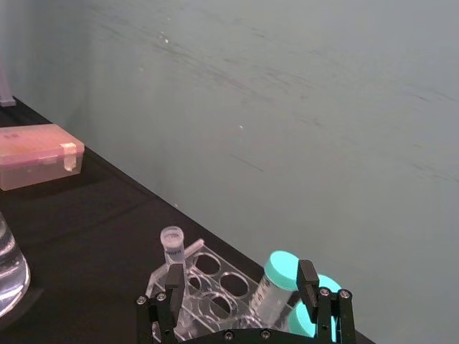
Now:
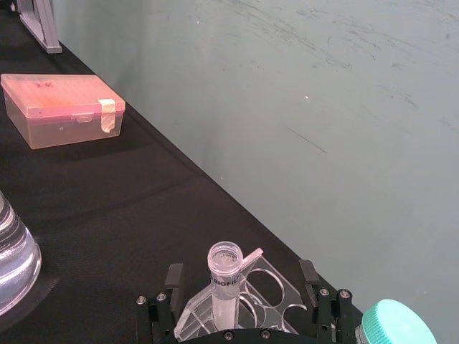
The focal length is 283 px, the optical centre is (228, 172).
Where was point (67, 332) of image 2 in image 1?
[58, 324]
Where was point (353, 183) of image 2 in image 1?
[287, 194]
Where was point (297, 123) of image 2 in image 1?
[236, 149]
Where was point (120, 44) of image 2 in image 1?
[67, 91]
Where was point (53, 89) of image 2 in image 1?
[19, 138]
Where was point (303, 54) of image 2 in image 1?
[233, 92]
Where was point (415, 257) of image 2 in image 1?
[344, 249]
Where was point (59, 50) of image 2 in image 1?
[14, 103]
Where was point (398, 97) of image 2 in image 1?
[309, 121]
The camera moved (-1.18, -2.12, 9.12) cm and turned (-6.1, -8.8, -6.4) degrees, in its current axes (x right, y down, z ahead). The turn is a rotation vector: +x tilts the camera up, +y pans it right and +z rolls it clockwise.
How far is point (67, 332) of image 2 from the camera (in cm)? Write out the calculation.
In image 1: (58, 324)
Lens distortion: small
With the camera's turn undone = (58, 324) rotated by (6.1, 8.8, 6.4) degrees = (106, 263)
Disparity in y = 263 - 332 = -69 px
Pixels from centre = 263 - 172 = 91 px
Depth = (focal length * move down - pixels from centre * move ahead) / disparity = (283 * (-2.12) - 91 * 9.12) / (-69) = (-599.96 - 829.92) / (-69) = -1429.88 / (-69) = 20.7 cm
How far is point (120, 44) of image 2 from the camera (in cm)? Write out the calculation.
In image 1: (67, 91)
Lens distortion: small
With the camera's turn undone = (67, 91) rotated by (6.1, 8.8, 6.4) degrees = (126, 49)
Disparity in x = 126 - 120 = 6 px, too small to triangulate
Depth: about 105.1 cm
